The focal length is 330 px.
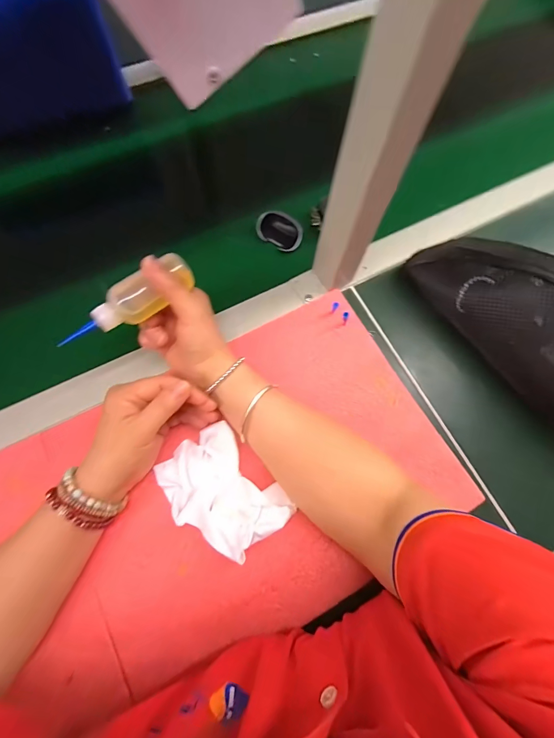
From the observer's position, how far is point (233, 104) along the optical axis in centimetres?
56.1

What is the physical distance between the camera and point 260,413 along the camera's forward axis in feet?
0.953

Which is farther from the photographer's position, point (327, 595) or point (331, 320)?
point (331, 320)

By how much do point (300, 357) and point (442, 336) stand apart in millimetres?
180

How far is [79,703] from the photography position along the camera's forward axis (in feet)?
0.857

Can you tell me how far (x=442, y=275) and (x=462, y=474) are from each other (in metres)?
0.219

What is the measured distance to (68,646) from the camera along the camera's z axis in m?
0.270

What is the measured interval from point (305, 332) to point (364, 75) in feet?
0.738

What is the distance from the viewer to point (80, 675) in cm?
26.7

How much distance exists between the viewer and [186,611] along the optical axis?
0.291 meters

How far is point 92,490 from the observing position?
261 mm

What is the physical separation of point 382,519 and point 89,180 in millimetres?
595

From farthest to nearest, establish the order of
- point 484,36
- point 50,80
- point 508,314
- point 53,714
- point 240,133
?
point 484,36
point 240,133
point 50,80
point 508,314
point 53,714

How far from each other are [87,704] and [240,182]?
0.783 metres

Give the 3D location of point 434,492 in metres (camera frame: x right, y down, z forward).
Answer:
(0.158, 0.124, 0.327)

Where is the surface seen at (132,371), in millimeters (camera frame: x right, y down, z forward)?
(-155, 2, 351)

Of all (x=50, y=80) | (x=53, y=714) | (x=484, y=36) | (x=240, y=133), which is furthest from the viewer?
(x=484, y=36)

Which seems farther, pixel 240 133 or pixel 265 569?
pixel 240 133

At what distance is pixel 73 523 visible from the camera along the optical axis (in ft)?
0.838

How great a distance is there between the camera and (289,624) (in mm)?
288

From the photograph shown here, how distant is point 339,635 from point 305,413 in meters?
0.169

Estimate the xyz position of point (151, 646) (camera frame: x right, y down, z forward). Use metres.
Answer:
(-0.108, 0.239, 0.282)

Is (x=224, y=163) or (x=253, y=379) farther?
(x=224, y=163)
